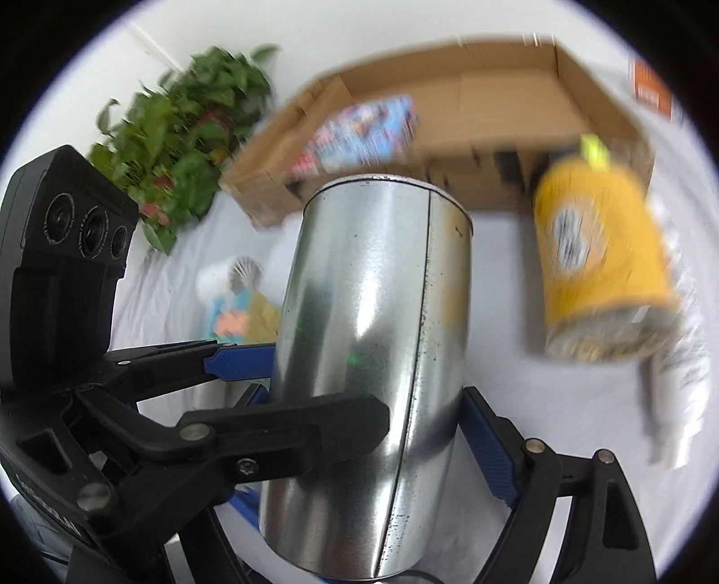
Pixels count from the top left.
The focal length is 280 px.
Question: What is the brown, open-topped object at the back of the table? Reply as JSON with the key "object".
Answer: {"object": "cardboard box"}

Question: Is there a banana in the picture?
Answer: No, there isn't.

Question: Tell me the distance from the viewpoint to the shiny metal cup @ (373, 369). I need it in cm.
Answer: 8.2 centimeters

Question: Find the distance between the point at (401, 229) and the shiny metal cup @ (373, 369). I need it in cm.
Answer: 4.6 centimeters

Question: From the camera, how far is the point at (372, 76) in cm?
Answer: 36.8 centimeters

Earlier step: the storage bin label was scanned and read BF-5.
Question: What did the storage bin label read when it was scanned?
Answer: BF-5

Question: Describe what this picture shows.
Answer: A black gripper with blue pads holds a shiny metal cylinder over a table with a white cloth, with a cardboard box, a leafy plant and a yellow container around it.

